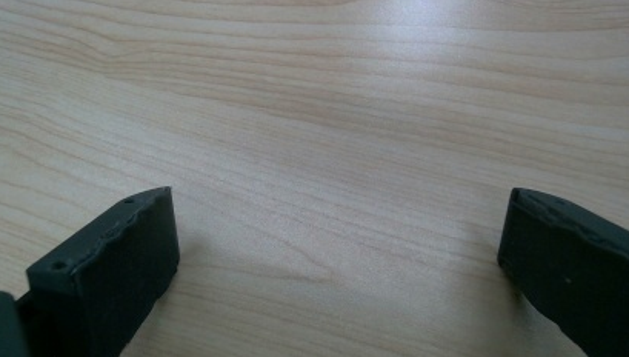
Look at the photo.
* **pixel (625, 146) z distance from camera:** 12 centimetres
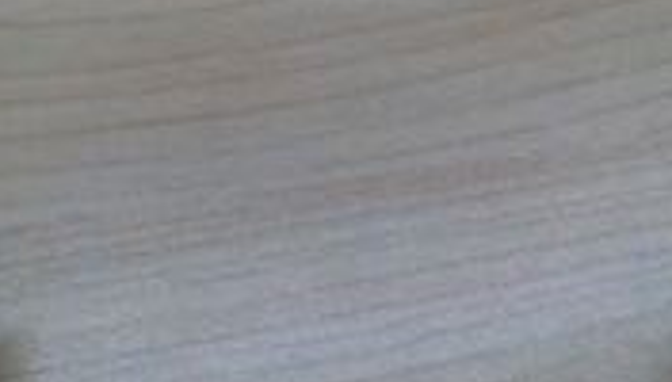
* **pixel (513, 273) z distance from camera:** 11 centimetres
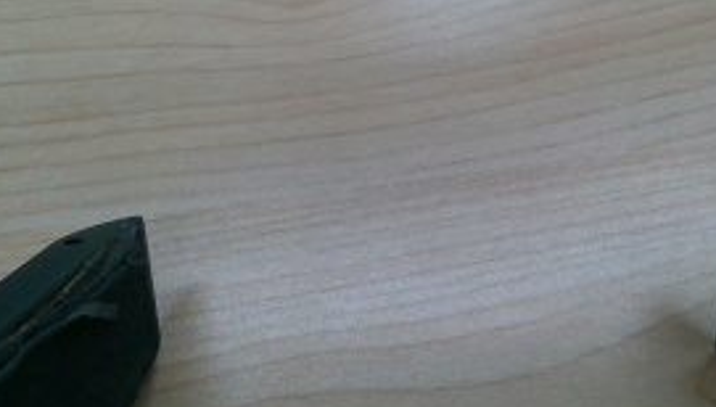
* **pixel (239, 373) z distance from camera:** 10 centimetres
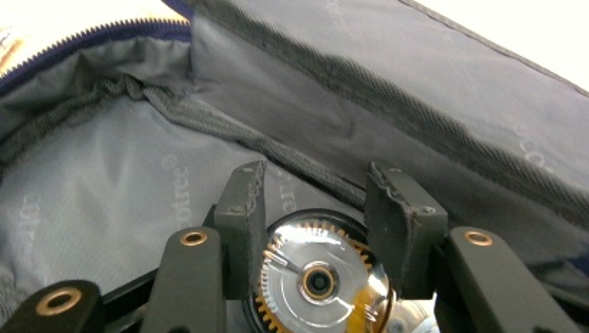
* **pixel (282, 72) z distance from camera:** 11 centimetres
